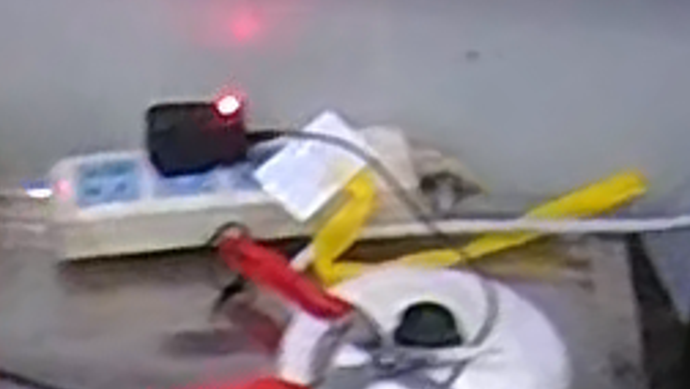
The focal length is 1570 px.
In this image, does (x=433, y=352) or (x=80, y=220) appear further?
(x=80, y=220)

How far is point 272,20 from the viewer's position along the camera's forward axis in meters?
0.883

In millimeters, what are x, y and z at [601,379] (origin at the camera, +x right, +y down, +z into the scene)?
(136, 98, 834)

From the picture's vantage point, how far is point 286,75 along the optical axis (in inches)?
35.69

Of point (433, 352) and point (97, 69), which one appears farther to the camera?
point (97, 69)

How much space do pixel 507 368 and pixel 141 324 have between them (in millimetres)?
231

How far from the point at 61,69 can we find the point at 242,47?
115mm

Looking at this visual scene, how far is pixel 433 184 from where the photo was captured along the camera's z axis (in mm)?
913

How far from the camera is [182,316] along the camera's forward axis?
0.885 metres

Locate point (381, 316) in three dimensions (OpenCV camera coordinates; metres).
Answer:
(0.019, 0.063, 0.809)

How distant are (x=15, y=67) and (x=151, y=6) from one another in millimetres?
99

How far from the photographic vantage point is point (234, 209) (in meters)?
0.860

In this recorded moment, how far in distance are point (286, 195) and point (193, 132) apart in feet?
0.208

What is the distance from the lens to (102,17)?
90.3 centimetres

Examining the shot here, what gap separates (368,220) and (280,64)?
0.360 ft

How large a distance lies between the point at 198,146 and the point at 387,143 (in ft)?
0.353

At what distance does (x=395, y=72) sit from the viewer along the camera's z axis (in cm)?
90.3

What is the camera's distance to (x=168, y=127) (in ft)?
2.854

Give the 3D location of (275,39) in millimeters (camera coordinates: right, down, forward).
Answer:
(-40, -88, 891)

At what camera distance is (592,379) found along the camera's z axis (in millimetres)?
835
